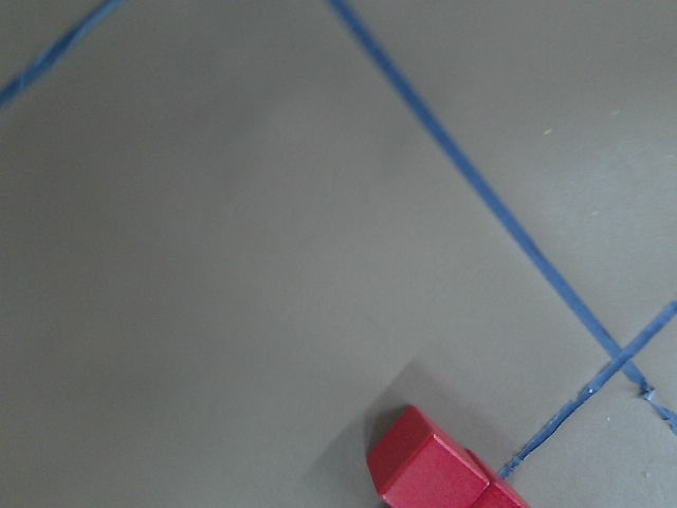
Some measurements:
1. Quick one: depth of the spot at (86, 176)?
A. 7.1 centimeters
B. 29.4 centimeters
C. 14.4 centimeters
B
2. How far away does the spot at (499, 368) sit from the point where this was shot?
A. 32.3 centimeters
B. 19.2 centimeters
A
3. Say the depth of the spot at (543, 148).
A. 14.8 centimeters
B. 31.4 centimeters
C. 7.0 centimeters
B
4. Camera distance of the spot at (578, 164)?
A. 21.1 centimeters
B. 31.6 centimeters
B
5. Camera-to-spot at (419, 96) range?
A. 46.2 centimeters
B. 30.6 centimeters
B
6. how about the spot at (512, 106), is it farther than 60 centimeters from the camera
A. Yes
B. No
B
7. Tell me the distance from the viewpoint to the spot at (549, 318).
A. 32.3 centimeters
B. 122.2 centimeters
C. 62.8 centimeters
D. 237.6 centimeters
A
